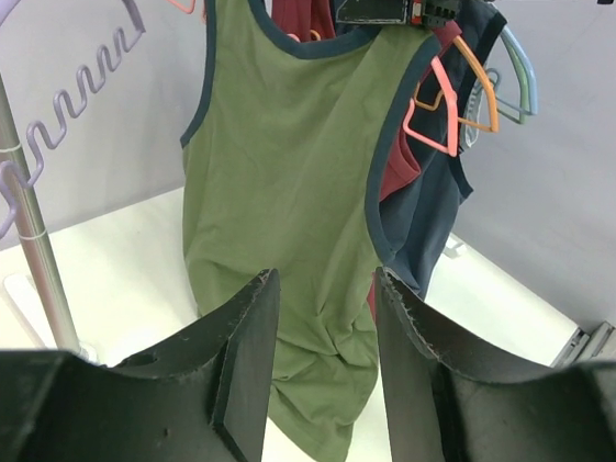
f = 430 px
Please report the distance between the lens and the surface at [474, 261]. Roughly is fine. 852 millimetres.
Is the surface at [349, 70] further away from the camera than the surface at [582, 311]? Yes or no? No.
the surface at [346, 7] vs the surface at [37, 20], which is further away The surface at [37, 20].
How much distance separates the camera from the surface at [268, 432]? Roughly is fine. 561 millimetres.
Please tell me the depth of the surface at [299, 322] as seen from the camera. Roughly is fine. 620 millimetres.
